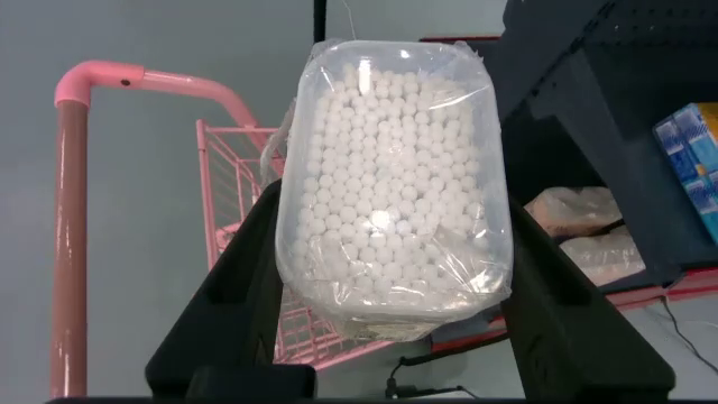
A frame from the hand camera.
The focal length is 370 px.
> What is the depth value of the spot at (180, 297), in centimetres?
In this image, the depth of the spot at (180, 297) is roughly 112.6 centimetres.
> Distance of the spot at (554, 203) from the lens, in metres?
From the viewpoint of this photo, the spot at (554, 203) is 0.641 metres away.
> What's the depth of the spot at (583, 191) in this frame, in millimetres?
The estimated depth of the spot at (583, 191) from the camera is 665 millimetres.
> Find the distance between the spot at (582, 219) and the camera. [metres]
The range from the camera to the spot at (582, 219) is 0.648 metres.
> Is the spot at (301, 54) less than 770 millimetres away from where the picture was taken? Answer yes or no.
no
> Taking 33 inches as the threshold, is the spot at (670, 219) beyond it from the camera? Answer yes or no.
no
